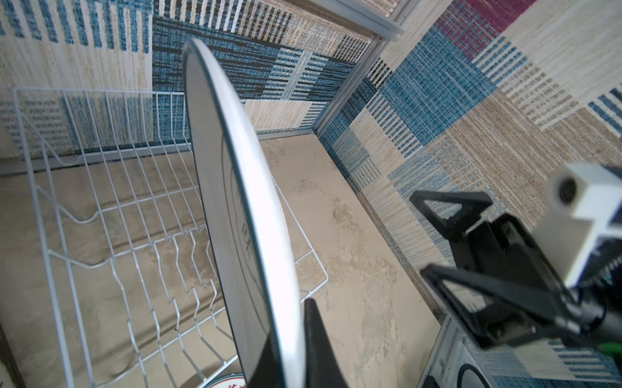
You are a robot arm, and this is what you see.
[INFO] depth reading for the spot at pixel <391, 26> (cm): 53.5
[INFO] the spot at pixel <126, 113> compared to the spot at pixel <488, 75>, nearer: spot at pixel <126, 113>
[INFO] farther of the spot at pixel <128, 19> and the spot at pixel <282, 78>: spot at pixel <282, 78>
[INFO] sensor-to-spot at pixel <376, 349> distance (cm): 50.2
[INFO] depth of the spot at pixel <376, 299> (cm): 57.5
[INFO] the spot at pixel <282, 78> ↔ the spot at pixel <391, 26> distance (cm): 29.4
